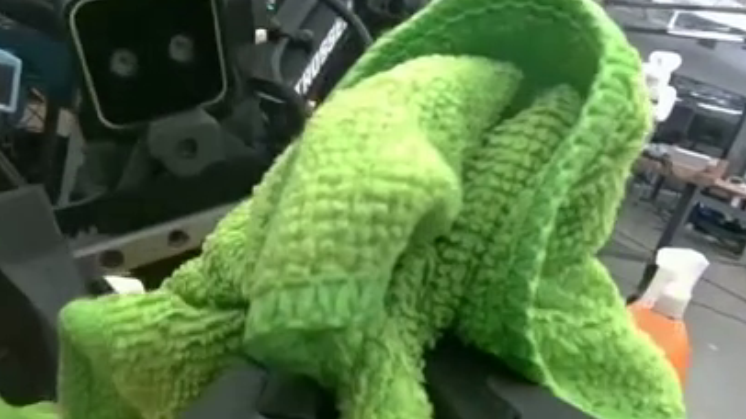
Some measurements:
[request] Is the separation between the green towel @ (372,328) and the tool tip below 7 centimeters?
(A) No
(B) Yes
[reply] B
